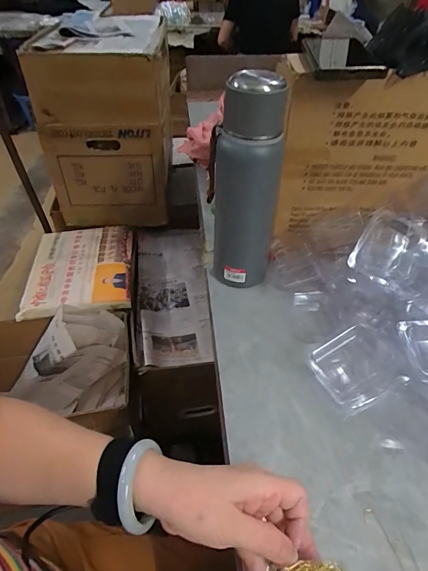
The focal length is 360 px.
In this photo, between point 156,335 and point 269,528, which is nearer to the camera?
point 269,528

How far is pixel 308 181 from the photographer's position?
52.6cm

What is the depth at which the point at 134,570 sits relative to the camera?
0.417 metres

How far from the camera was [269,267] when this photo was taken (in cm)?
55.4

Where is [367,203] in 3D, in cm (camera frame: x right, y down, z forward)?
(23.2, -12.4, 54.5)

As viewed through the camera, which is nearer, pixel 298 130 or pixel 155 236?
pixel 298 130

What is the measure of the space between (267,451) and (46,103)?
39.22 inches

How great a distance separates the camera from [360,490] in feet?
1.135

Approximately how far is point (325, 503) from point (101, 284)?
793mm

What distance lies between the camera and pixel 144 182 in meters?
1.129

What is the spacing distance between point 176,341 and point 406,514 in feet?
2.169

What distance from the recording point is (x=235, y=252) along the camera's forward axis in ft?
1.793

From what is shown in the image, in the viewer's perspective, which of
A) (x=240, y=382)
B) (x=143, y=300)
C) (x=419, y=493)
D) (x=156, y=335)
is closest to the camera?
(x=419, y=493)

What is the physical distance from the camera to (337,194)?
0.539m

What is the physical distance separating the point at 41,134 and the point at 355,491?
3.516ft

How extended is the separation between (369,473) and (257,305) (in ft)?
0.828

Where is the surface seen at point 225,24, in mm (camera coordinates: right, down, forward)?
(69, -1576, 2182)

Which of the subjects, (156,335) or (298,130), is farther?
(156,335)

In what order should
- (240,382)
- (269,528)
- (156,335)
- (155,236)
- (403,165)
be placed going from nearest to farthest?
(269,528) → (240,382) → (403,165) → (156,335) → (155,236)

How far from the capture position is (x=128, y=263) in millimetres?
1046

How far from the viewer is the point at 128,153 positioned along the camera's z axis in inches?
40.87

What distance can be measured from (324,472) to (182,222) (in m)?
1.076

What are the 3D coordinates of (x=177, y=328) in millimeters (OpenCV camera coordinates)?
(-96, 114, 966)
